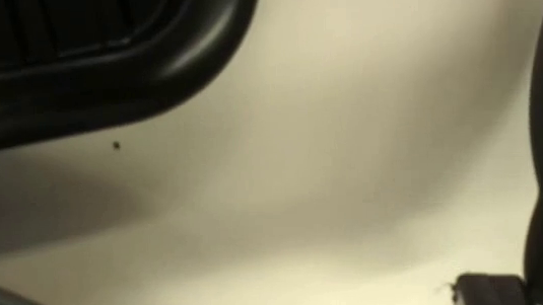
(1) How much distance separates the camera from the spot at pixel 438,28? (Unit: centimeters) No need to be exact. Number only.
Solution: 20
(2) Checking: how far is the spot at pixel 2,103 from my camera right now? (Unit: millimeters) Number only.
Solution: 152
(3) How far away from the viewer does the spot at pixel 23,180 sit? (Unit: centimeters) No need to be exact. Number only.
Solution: 18
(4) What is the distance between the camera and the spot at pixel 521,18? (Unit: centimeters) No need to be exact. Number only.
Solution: 20
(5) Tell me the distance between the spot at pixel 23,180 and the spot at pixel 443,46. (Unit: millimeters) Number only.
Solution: 111
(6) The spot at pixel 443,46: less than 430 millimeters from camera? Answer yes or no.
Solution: yes
